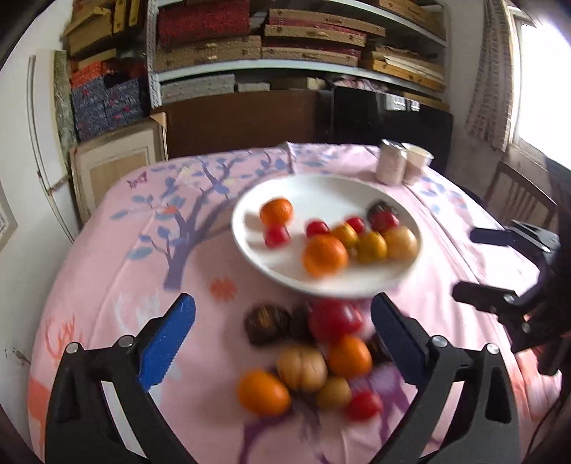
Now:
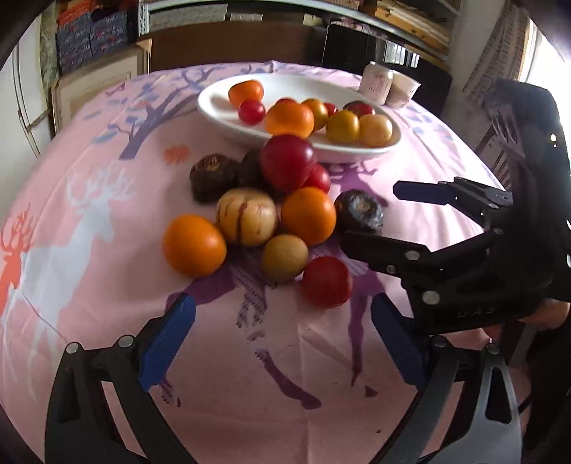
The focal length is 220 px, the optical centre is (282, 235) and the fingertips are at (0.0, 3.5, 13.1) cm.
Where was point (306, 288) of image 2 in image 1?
[349, 413]
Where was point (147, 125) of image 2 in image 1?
[182, 244]
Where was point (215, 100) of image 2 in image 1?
[247, 220]
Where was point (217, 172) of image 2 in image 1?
[271, 328]
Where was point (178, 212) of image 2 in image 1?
[241, 360]
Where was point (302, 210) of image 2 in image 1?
[345, 362]
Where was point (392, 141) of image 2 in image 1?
[415, 251]
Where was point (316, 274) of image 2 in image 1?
[357, 404]
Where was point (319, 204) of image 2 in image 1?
[358, 355]
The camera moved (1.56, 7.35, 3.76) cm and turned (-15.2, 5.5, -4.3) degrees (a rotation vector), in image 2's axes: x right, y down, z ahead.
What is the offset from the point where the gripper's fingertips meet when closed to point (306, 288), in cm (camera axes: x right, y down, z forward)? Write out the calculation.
Match in image 1: (349, 413)
Lens distortion: too large to triangulate
Estimated depth ~ 11.9 cm
Right of the camera = (x - centre x) * depth / focal length = (306 - 282) * 11.9 / 220 = 1.3 cm
Down from the camera = (y - centre y) * depth / focal length = (288 - 235) * 11.9 / 220 = 2.9 cm
Offset = (right, down, depth) - fingertips = (1.3, 2.9, 11.9) - (0.0, 3.5, 13.1) = (1.3, -0.6, -1.2) cm
Would closing now pinch that exact spot? yes
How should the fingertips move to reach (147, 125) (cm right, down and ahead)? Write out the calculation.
Match in image 1: (182, 244)
Lens distortion: too large to triangulate
Estimated depth ~ 22.1 cm
Right of the camera ~ -17.7 cm
Down from the camera ~ -14.4 cm
Offset = (right, down, depth) - fingertips = (-17.7, -14.4, 22.1) - (0.0, 3.5, 13.1) = (-17.7, -17.9, 9.0) cm
Would closing now pinch that exact spot? no
